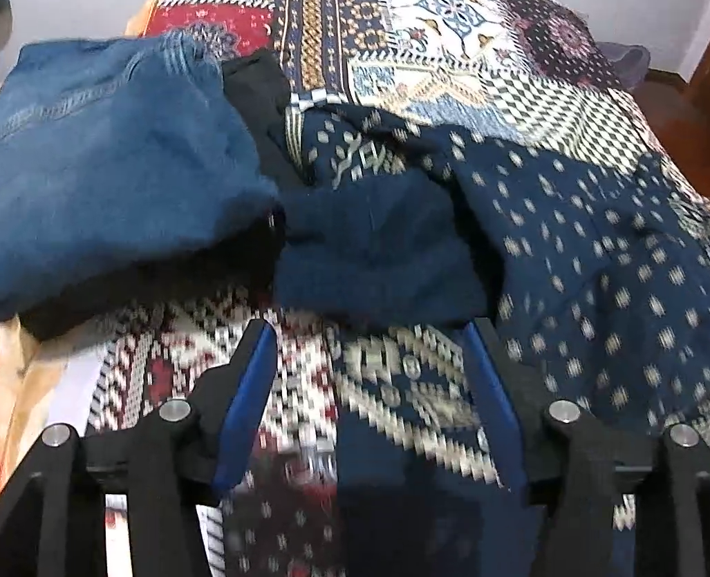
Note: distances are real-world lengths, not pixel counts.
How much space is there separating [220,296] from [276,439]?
126 mm

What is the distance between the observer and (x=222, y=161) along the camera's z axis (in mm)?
200

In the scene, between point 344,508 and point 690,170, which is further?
point 690,170

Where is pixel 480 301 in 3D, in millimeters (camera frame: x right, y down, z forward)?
(83, 10, 275)

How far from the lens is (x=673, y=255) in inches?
9.39

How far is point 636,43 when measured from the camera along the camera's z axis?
1.368m

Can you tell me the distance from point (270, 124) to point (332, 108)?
53 mm

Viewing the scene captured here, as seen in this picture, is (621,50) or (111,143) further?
(621,50)

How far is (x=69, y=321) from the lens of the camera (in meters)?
0.274

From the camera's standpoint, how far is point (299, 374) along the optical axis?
26.1 cm

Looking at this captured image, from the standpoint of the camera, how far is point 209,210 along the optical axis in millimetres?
203

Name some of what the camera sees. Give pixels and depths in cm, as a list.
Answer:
- black garment (258, 102): 32.2 cm
- large navy garment (611, 260): 27.1 cm
- patchwork bedspread (440, 52): 46.6 cm

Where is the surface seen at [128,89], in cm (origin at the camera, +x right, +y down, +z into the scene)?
(-15.4, -12.6, 23.2)

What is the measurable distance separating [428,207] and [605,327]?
0.148 meters

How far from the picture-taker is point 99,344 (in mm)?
280

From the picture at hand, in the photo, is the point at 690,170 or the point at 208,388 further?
the point at 690,170

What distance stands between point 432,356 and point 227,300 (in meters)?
0.157

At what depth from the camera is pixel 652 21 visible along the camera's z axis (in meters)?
1.257
